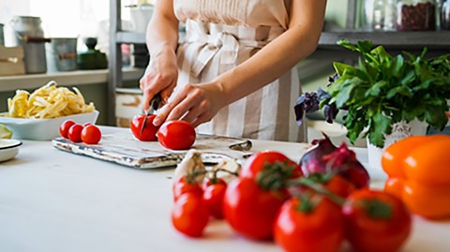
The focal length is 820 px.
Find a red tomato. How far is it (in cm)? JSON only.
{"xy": [250, 208], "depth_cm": 96.6}
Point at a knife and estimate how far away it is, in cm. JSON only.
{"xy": [151, 109], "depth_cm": 153.2}
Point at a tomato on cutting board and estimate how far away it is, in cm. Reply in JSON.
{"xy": [176, 135], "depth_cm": 139.2}
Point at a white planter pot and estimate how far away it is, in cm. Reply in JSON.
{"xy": [390, 140], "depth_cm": 129.6}
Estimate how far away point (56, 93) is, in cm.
159.9
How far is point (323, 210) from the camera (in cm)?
91.0
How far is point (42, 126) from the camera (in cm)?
154.7
